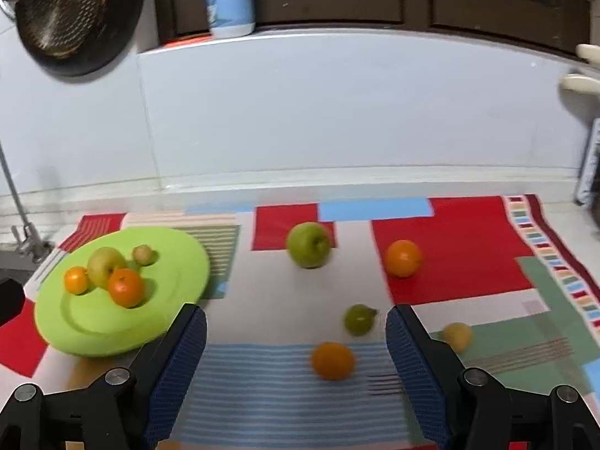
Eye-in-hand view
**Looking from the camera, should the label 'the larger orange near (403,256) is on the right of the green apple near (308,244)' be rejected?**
no

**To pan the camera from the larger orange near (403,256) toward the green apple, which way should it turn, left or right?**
left

